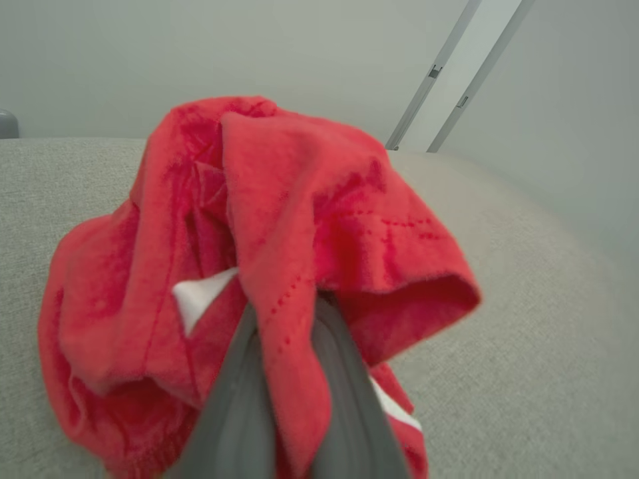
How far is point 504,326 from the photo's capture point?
28.1 cm

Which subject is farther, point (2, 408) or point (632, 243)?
point (632, 243)

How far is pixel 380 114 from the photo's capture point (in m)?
1.03

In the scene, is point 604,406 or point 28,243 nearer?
point 28,243

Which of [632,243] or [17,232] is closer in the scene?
[17,232]

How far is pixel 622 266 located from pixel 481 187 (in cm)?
28.6

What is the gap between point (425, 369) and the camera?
8.19 inches

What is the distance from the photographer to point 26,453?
0.10 m

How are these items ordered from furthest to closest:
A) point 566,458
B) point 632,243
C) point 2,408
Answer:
1. point 632,243
2. point 566,458
3. point 2,408

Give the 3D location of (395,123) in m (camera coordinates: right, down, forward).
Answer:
(0.255, -0.393, 1.114)

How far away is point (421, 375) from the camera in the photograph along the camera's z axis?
203 mm

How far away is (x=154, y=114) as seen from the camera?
579 millimetres

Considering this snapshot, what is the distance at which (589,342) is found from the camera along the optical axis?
1.072 ft

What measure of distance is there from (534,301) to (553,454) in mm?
172

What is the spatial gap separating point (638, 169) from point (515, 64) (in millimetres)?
424

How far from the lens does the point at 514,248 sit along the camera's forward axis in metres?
0.42

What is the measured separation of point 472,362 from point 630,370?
0.23m

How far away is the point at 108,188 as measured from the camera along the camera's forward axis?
0.22 meters

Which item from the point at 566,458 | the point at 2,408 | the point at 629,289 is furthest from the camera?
the point at 629,289

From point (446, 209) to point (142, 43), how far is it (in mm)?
526

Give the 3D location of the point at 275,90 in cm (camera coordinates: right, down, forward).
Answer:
(-10.0, -33.5, 71.8)

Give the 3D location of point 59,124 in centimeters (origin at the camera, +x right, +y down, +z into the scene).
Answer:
(-42.1, -18.8, 48.6)

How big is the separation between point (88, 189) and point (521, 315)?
0.37 metres
